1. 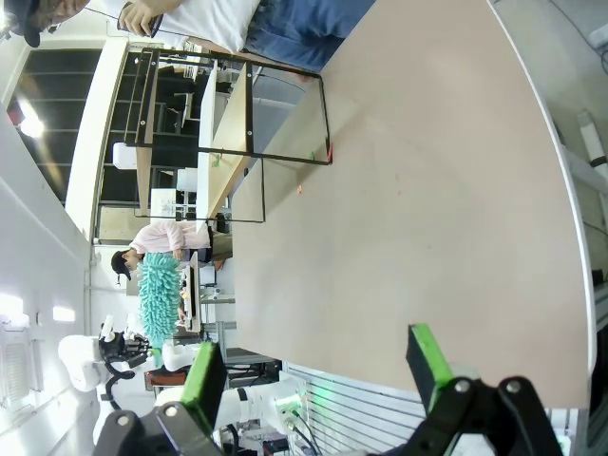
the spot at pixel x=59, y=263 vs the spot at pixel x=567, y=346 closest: the spot at pixel x=567, y=346
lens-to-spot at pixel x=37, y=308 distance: 2852 millimeters
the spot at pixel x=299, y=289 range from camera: 736 millimeters
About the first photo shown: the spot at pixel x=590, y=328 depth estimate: 203 millimeters
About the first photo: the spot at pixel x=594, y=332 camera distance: 199 millimeters
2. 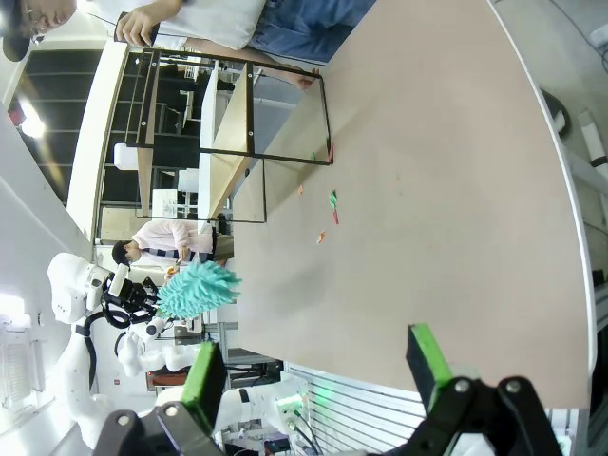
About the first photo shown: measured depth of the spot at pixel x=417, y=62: 398 millimeters
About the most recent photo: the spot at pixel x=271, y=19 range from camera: 722 millimeters
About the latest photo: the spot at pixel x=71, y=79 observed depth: 4586 millimeters
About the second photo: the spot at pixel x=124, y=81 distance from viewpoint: 5307 millimeters
